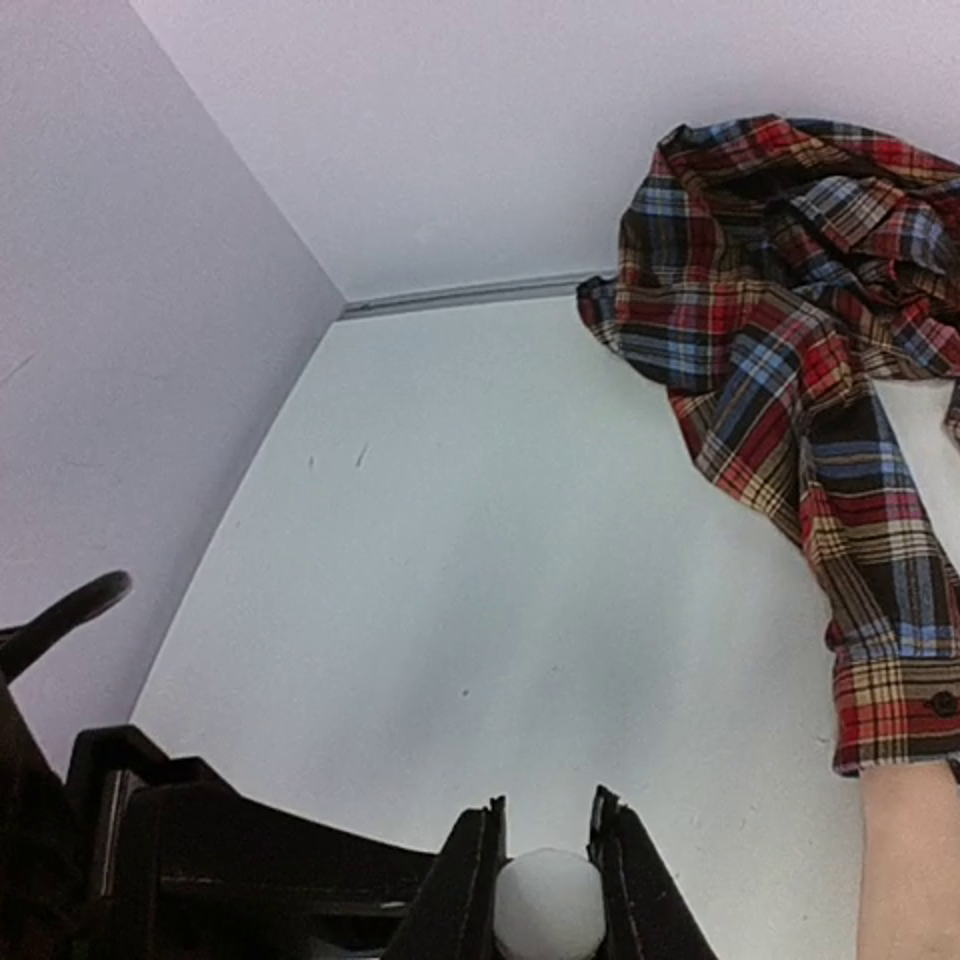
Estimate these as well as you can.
How far are the tips of the gripper jaws from the crumpled plaid shirt at x=827, y=283?
Approximately 436 mm

